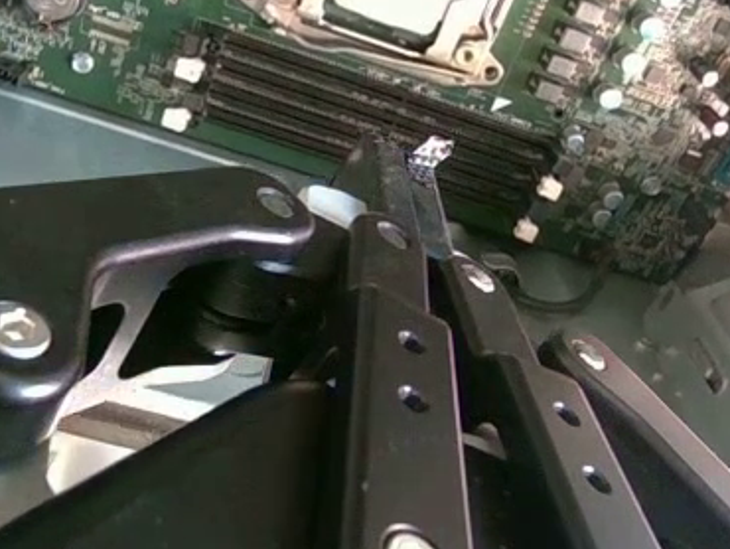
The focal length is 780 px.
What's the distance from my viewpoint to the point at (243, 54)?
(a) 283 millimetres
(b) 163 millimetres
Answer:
a
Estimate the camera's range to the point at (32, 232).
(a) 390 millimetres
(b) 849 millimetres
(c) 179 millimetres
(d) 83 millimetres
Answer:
d
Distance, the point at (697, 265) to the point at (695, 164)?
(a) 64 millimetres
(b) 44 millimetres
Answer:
b
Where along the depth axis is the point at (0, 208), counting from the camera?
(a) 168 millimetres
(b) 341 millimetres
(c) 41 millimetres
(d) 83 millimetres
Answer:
d
